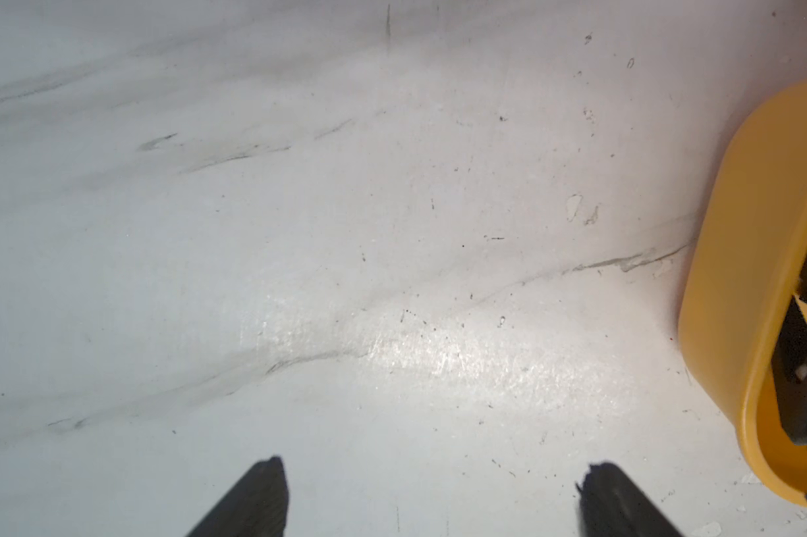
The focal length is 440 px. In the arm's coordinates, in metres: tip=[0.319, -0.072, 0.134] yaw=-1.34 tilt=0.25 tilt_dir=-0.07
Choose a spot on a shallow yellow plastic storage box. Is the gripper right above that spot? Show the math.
Shallow yellow plastic storage box: at (796, 145)
Going straight down, the gripper lands at: (425, 289)
Offset right in the picture ~ 0.126 m
Offset up in the picture ~ 0.064 m
Picture right, in the arm's axes = (cos(yaw), sin(yaw)) = (cos(-1.34), sin(-1.34)) = (0.229, -0.973)
Picture up, in the arm's axes = (-sin(yaw), cos(yaw)) = (0.973, 0.229)
Move = offset right * picture right + offset up * picture up = 0.126 * (0.229, -0.973) + 0.064 * (0.973, 0.229) = (0.091, -0.108) m
New position = tip + move = (0.319, -0.072) + (0.091, -0.108) = (0.410, -0.180) m
Length of the move = sqrt(0.091**2 + (-0.108)**2) = 0.141 m
Lined up (within 0.02 m)? 0.141 >= 0.02, so no
